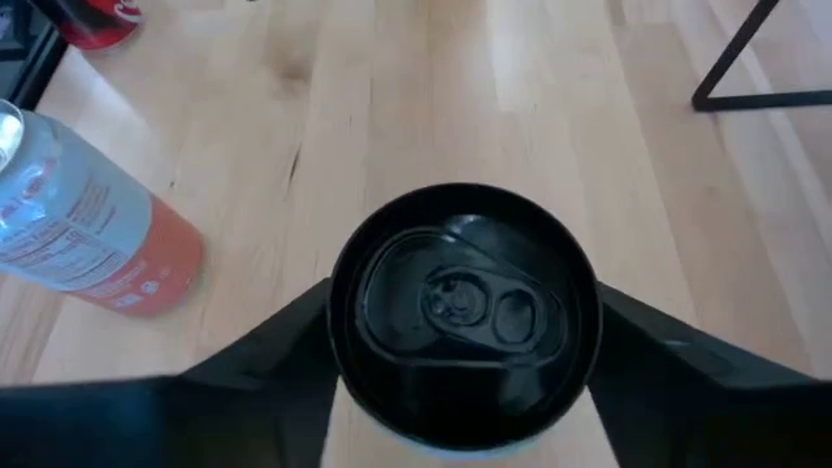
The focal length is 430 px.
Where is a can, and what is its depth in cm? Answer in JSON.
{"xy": [96, 241], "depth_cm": 18.8}
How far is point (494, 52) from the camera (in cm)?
32.8
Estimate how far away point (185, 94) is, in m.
0.337
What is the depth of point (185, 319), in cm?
25.3
